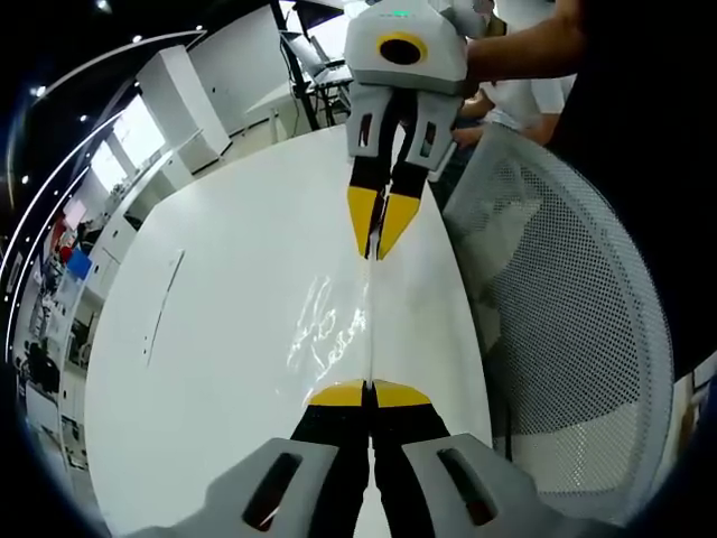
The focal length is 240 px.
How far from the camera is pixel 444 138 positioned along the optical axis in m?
0.142

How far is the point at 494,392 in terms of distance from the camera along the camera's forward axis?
9.16 inches

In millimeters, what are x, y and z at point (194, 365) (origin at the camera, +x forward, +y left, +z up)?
(286, 273, -154)

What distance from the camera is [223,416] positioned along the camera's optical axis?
23.4cm

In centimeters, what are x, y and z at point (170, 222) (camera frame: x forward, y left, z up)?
(61.3, 67.7, 16.5)

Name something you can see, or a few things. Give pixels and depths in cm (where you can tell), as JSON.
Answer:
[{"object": "thin dark strip", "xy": [163, 308], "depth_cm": 37.7}, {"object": "zip bag", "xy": [369, 326]}, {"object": "table", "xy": [224, 336], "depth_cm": 30.6}]

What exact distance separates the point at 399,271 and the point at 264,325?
19.9 centimetres

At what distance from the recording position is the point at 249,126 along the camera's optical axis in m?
3.659

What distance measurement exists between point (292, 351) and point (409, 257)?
19.6 centimetres

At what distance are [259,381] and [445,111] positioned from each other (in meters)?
0.341

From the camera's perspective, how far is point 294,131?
236.3 cm

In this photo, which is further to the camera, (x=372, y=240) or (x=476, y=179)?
(x=476, y=179)

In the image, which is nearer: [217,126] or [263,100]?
[263,100]

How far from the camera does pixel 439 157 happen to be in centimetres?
15.0

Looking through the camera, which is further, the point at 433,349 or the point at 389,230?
the point at 433,349

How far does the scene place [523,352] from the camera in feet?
0.687

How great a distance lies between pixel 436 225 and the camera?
34.0 centimetres

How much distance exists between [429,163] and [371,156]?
42mm
